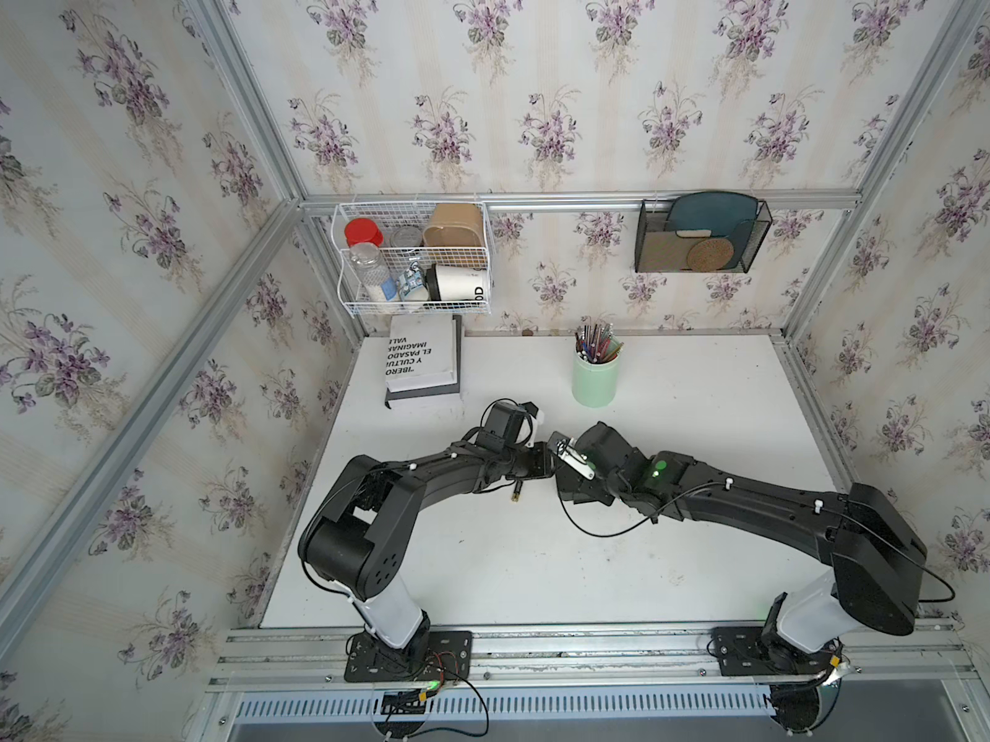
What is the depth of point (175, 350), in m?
0.663
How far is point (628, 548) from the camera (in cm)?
86.7
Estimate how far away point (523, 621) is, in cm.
78.2
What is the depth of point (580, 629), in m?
0.777
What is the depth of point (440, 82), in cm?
82.4
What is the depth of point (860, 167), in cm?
93.4
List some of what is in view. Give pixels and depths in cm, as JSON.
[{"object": "green pencil cup", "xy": [596, 384], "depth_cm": 106.5}, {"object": "white book", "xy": [422, 352], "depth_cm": 107.4}, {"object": "round cork coaster", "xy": [710, 255], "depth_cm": 99.2}, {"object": "red lidded jar", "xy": [357, 229], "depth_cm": 93.9}, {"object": "coloured pencils bundle", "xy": [595, 344], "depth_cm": 101.6}, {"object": "clear plastic bottle", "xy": [370, 266], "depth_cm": 87.4}]
